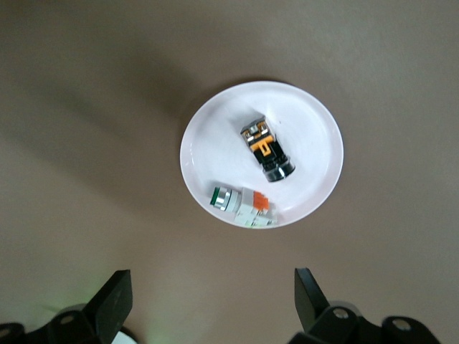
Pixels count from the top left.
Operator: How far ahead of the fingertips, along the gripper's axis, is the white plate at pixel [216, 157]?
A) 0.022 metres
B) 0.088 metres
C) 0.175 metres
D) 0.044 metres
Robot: C) 0.175 metres
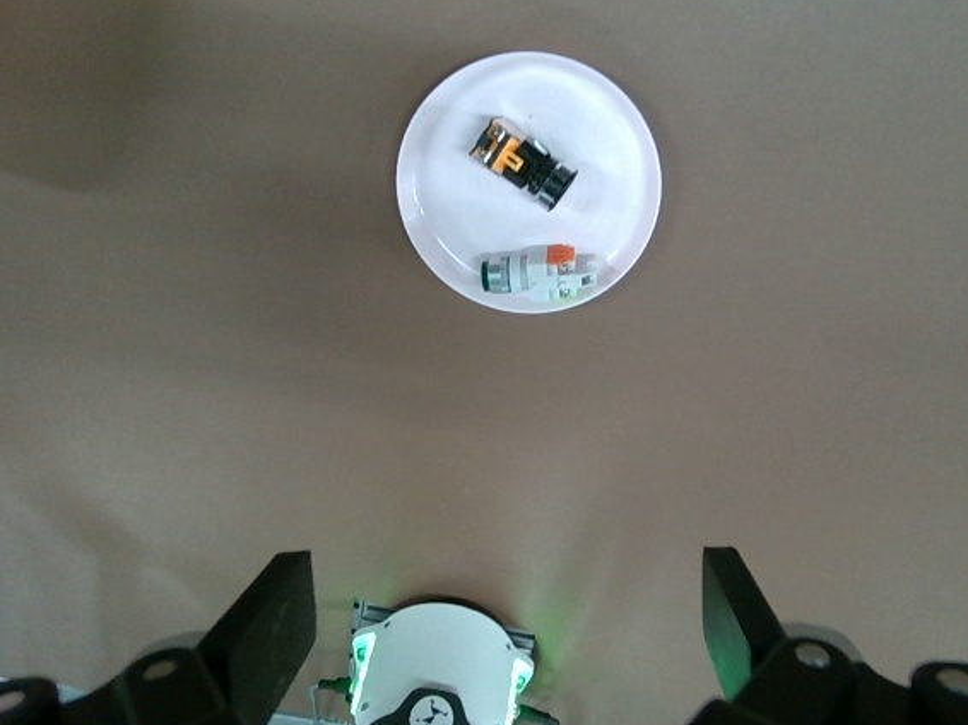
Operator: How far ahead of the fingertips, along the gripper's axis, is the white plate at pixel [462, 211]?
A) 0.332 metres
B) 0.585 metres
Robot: A) 0.332 metres
